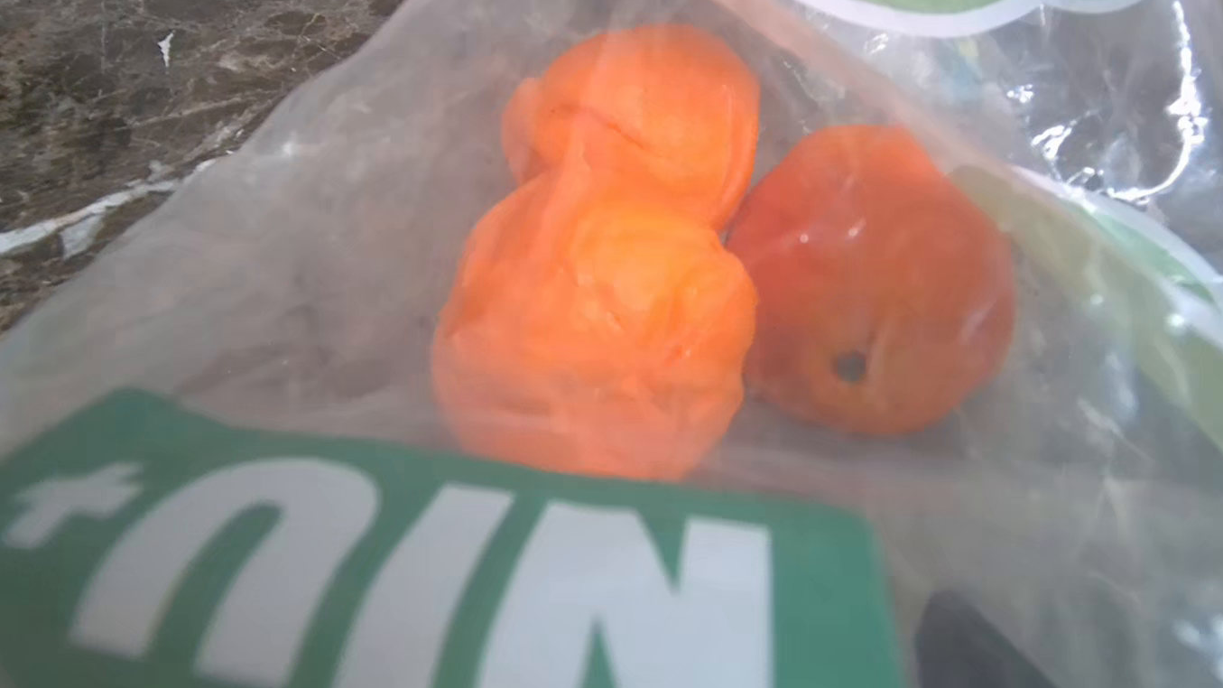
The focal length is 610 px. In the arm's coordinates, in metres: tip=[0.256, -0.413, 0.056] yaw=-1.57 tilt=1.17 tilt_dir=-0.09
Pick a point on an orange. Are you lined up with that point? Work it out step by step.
Orange: at (649, 97)
Going straight down, the gripper lands at: (610, 673)
Gap right in the picture ≈ -0.009 m (as if seen from straight overhead; perspective puts the point's pixel right of the landing spot)
Gap up in the picture ≈ 0.082 m
Picture right, in the arm's axes = (cos(yaw), sin(yaw)) = (cos(-1.57), sin(-1.57)) = (0.001, -1.000)
Picture up, in the arm's axes = (-sin(yaw), cos(yaw)) = (1.000, 0.001)
Move = gap right × picture right + gap up × picture up = -0.009 × (0.001, -1.000) + 0.082 × (1.000, 0.001) = (0.082, 0.009) m
New position = tip + move = (0.256, -0.413) + (0.082, 0.009) = (0.338, -0.404) m
Distance to move = √(0.082² + 0.009²) = 0.082 m
Lined up (within 0.02 m)? 0.082 ≥ 0.02, so no
